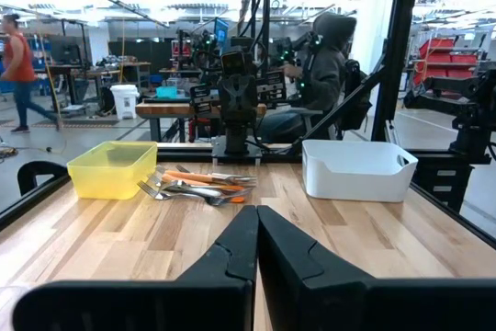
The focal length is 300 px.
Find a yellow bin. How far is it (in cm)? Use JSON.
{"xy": [107, 170], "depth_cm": 54.2}
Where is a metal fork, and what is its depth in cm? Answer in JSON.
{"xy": [160, 196], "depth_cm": 57.1}
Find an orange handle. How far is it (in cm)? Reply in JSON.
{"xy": [197, 177], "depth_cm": 63.5}
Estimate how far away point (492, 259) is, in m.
0.387
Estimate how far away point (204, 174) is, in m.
0.689
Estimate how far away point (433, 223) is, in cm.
47.2
